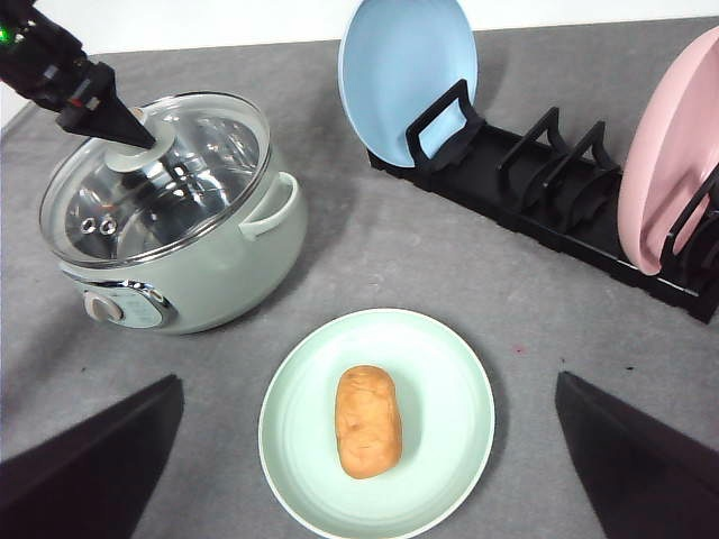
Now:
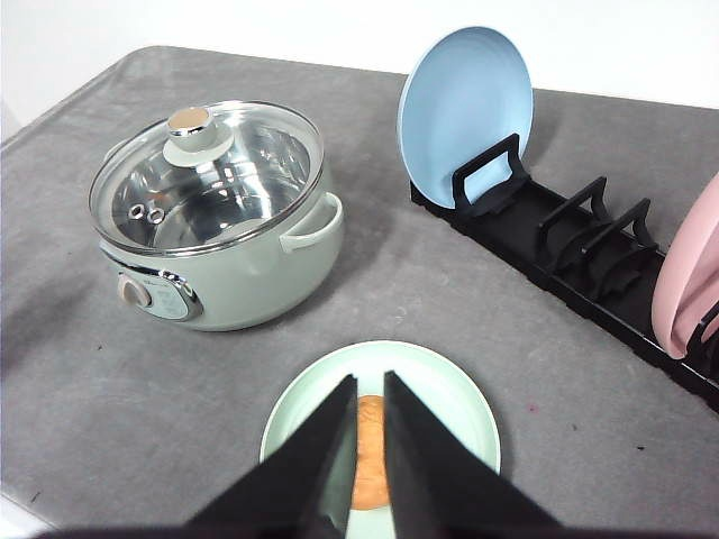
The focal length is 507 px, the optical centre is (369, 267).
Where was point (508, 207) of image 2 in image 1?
[467, 155]
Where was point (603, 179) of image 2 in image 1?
[556, 109]
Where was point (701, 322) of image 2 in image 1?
[670, 234]
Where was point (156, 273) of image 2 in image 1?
[121, 284]
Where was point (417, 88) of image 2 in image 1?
[353, 50]
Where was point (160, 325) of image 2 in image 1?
[140, 336]
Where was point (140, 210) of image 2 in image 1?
[92, 223]
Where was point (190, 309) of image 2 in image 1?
[163, 314]
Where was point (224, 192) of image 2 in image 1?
[179, 192]
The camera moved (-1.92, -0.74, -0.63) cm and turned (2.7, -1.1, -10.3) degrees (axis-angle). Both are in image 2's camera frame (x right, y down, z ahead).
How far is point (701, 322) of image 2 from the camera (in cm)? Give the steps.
Match in image 1: (670, 234)
Lens distortion: small
Without the rotation = (670, 234) rotated by (-2.7, 1.1, 10.3) degrees = (682, 313)
Disparity in x = 682 - 701 = -19 px
Pixels from centre = 682 - 369 = 313 px
Depth = (focal length × move right - pixels from centre × move ahead) / disparity = (507 × (-1.92) - 313 × (-0.63)) / (-19) = (-973.44 - (-197.19)) / (-19) = -776.25 / (-19) = 40.9 cm
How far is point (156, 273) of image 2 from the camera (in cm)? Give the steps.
Match in image 1: (121, 284)
Lens distortion: small
Without the rotation = (121, 284) rotated by (-2.7, 1.1, 10.3) degrees = (132, 264)
Disparity in x = 132 - 156 = -24 px
Pixels from centre = 132 - 369 = -237 px
Depth = (focal length × move right - pixels from centre × move ahead) / disparity = (507 × (-1.92) - (-237) × (-0.63)) / (-24) = (-973.44 - 149.31) / (-24) = -1122.75 / (-24) = 46.8 cm
